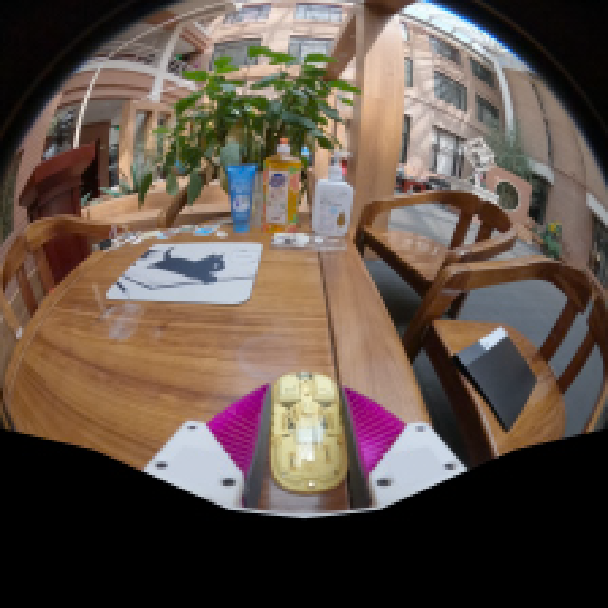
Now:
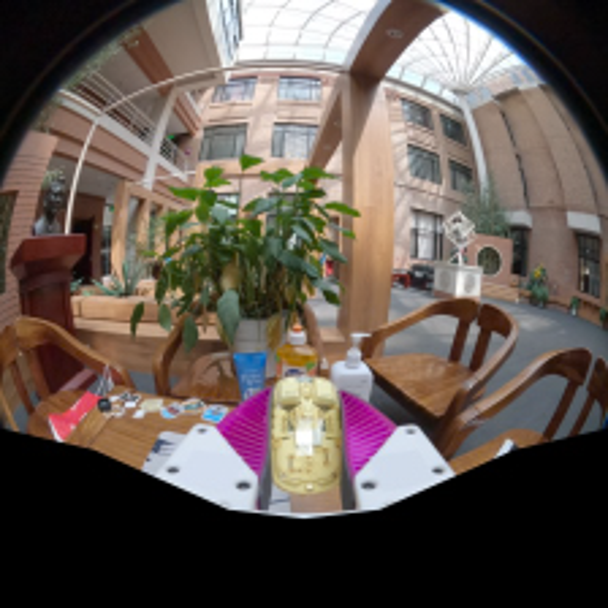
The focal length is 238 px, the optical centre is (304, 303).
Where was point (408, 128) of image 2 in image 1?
[435, 58]
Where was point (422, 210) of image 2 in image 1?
[444, 129]
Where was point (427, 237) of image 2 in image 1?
[447, 155]
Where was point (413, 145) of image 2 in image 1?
[440, 72]
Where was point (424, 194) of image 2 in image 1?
[448, 116]
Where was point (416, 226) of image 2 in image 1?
[437, 143]
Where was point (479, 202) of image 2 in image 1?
[503, 139]
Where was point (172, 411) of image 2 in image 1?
[167, 234]
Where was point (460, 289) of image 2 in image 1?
hidden
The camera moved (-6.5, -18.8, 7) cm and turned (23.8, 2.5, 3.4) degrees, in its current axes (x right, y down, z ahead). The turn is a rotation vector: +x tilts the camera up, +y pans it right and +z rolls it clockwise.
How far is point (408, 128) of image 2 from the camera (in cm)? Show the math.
In image 1: (435, 58)
Lens distortion: too large to triangulate
Depth by eye ≈ 594.3 cm
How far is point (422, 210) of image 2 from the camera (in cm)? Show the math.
In image 1: (444, 129)
Lens distortion: too large to triangulate
Depth by eye ≈ 682.0 cm
